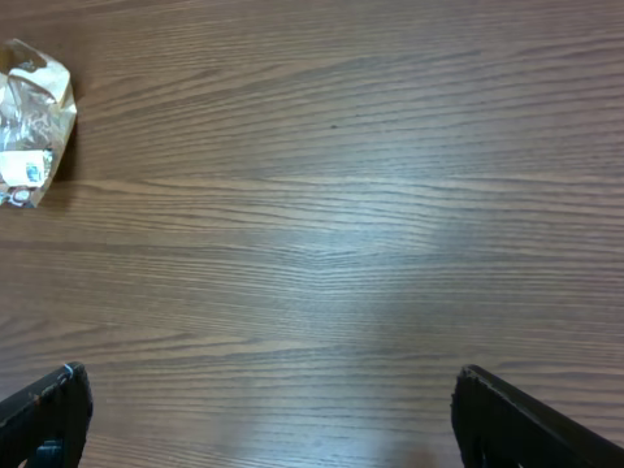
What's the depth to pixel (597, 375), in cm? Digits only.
37.9

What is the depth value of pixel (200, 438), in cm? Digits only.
42.6

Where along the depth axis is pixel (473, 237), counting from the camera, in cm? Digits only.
40.0

